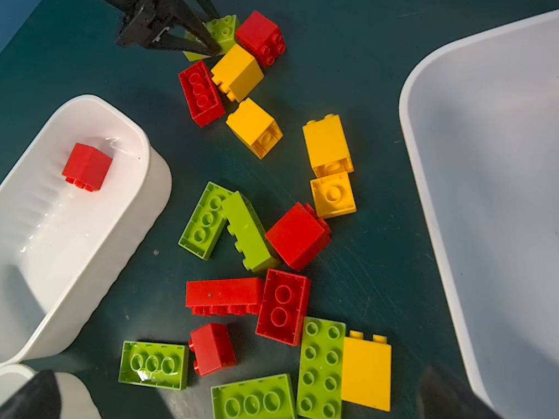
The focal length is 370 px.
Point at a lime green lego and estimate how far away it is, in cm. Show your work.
Position in the image: (322, 333)
Opposite edges: (299, 370), (341, 372)
Apparent size = √((341 - 299)² + (372 - 370)²) = 42 px
Physical size ≈ 3.0 cm
Distance from the camera = focal length × physical size / apparent size = 370 × 3.0 / 42 = 26.4 cm
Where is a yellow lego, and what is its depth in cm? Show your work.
Position in the image: (252, 123)
Opposite edges: (236, 110), (274, 145)
Apparent size = √((274 - 236)² + (145 - 110)²) = 52 px
Physical size ≈ 4.8 cm
Distance from the camera = focal length × physical size / apparent size = 370 × 4.8 / 52 = 34.2 cm
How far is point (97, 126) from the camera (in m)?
0.424
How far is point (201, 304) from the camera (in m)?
0.306
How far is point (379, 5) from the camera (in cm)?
37.2
